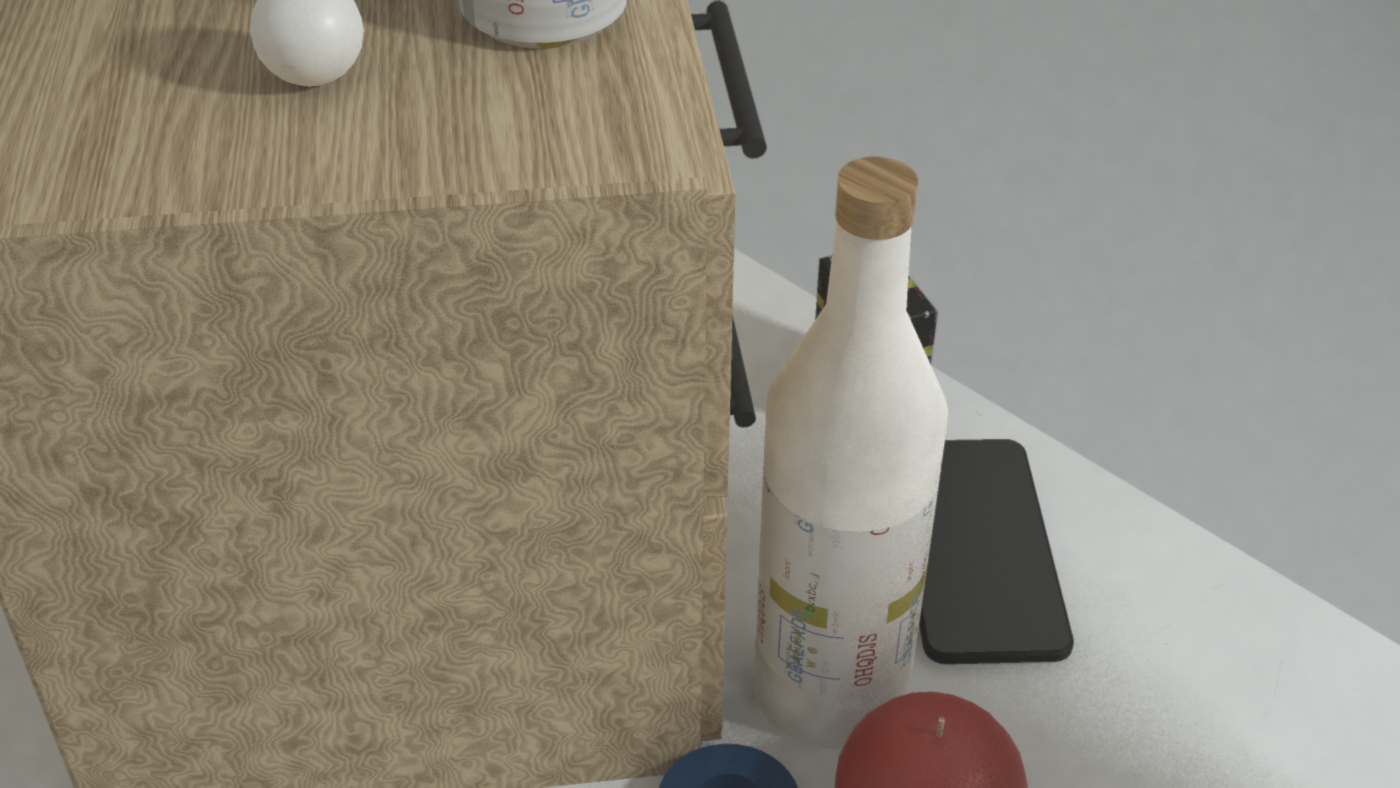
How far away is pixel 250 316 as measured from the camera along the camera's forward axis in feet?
1.955

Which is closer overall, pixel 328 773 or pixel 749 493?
pixel 328 773

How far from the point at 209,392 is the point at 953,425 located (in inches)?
19.26

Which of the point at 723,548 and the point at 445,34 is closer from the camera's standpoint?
the point at 445,34

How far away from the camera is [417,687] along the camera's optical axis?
740 millimetres

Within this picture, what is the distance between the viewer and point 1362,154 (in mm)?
2363

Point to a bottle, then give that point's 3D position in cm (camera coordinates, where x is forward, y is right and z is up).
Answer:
(849, 479), at (69.7, 6.1, -3.5)

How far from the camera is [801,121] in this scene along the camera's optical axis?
7.919 feet

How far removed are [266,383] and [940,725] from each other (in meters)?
0.312

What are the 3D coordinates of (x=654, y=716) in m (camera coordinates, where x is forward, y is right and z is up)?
(0.775, -0.020, -0.145)

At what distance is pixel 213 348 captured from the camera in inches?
23.75

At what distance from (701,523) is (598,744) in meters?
0.147

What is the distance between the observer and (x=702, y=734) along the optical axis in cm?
80.6

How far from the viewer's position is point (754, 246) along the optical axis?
2.198 metres

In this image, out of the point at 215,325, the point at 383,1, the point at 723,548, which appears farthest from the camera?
the point at 723,548

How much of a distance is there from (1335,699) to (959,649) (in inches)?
7.24

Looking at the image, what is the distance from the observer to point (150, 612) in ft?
2.257

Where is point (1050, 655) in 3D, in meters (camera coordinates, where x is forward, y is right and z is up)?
(0.852, 0.174, -0.129)
